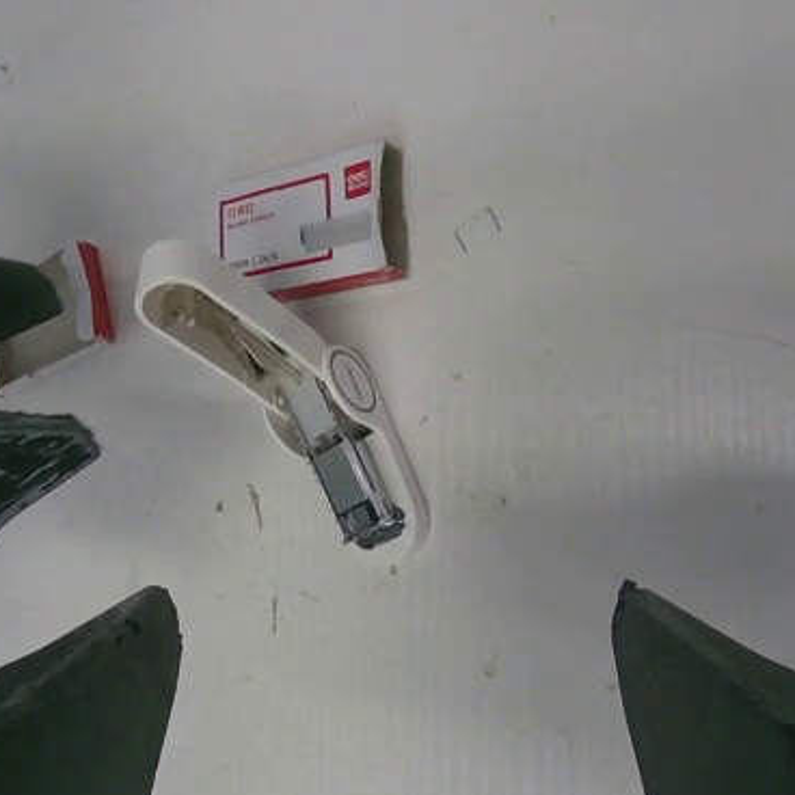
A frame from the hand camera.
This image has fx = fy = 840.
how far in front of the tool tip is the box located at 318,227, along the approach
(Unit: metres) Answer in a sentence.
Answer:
Only counting the approach direction, the box located at 318,227 is forward of the fingertip plane by 0.145 m.
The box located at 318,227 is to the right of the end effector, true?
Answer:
no
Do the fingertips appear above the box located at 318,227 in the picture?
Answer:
No.
